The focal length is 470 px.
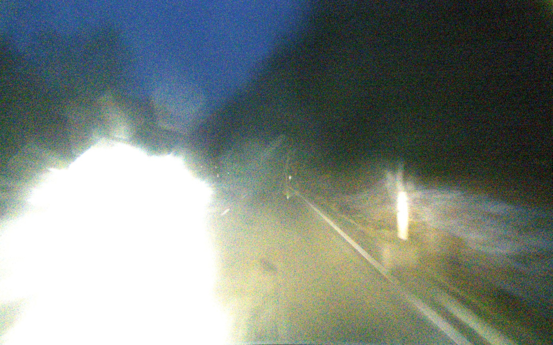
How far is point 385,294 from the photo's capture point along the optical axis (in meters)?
6.10

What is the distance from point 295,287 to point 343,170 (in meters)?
38.1

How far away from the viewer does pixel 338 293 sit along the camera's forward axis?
6055mm

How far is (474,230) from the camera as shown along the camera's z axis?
10306mm

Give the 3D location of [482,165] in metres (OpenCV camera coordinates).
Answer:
(6.96, -0.14, 16.03)

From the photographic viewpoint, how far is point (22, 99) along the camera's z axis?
118 ft

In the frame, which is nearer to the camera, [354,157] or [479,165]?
[479,165]

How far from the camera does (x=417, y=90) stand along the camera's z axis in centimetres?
2245

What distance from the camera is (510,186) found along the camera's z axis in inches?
512

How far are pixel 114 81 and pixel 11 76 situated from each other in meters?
23.1

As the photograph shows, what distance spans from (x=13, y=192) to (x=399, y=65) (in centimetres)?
1663

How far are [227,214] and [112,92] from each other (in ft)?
131

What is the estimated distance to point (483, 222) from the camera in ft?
35.8

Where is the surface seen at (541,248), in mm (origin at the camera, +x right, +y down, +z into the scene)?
(4545, 1320, 8119)

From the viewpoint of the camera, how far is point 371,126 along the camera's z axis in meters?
34.5

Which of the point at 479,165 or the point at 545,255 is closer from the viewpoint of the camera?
the point at 545,255

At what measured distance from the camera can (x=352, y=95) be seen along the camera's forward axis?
30085 millimetres

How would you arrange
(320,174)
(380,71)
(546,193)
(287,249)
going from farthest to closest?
(320,174) → (380,71) → (546,193) → (287,249)

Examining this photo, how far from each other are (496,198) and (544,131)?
318 centimetres

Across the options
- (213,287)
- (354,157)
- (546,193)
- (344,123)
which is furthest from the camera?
(344,123)

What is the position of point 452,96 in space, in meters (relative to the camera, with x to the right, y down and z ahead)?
(6.33, -2.58, 17.17)

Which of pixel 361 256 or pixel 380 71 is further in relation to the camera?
pixel 380 71

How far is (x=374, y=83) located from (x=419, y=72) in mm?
7278
